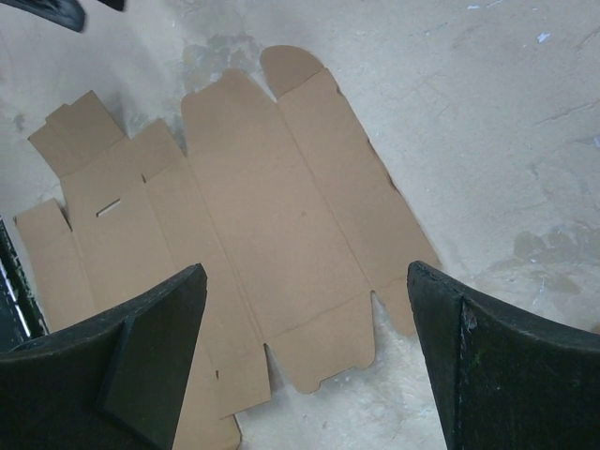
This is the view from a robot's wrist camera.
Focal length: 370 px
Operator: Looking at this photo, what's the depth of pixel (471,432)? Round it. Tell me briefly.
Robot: The distance between the lens and pixel (471,432) is 9 centimeters.
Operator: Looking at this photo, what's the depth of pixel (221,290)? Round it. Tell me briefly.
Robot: The distance between the lens and pixel (221,290) is 30 centimeters.
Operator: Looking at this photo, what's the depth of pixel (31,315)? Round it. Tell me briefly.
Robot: The distance between the lens and pixel (31,315) is 36 centimeters.
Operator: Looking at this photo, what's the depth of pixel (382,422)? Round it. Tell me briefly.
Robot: The distance between the lens and pixel (382,422) is 25 centimeters.
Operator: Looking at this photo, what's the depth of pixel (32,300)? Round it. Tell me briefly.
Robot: The distance between the lens and pixel (32,300) is 36 centimeters.
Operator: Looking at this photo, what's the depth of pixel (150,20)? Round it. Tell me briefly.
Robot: The distance between the lens and pixel (150,20) is 36 centimeters.
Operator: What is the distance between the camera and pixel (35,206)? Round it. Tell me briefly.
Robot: Pixel (35,206) lies at roughly 37 centimeters from the camera.
